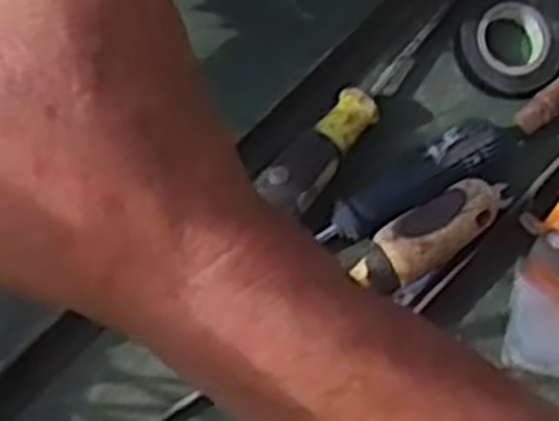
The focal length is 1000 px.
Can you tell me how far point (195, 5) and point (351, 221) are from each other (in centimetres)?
14.0

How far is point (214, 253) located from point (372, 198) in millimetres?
295

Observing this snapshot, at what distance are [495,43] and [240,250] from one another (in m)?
0.38

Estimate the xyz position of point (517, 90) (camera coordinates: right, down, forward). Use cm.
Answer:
(12.5, -6.3, 52.3)

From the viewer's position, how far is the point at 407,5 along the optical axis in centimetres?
52.4

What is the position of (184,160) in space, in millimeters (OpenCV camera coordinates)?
(-20, -10, 212)

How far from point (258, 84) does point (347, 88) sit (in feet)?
0.15

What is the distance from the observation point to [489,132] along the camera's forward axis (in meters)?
0.50

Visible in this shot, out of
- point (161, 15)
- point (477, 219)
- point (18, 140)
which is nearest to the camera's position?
point (18, 140)

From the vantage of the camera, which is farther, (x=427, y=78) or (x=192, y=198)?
(x=427, y=78)

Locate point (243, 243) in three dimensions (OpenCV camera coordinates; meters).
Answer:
(-0.008, 0.007, 0.213)

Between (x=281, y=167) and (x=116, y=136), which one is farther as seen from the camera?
(x=281, y=167)

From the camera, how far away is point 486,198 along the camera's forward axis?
0.49 meters

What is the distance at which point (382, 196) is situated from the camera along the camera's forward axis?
1.631ft

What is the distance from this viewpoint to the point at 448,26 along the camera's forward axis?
1.746ft

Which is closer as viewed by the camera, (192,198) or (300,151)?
(192,198)

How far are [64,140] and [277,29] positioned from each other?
336mm

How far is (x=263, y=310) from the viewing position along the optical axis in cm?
21.1

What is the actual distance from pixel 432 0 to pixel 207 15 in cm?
11.8

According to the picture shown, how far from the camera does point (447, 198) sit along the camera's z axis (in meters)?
0.50

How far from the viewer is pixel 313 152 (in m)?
0.50

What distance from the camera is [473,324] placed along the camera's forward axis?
516 millimetres

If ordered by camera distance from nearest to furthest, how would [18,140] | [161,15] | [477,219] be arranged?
[18,140] → [161,15] → [477,219]
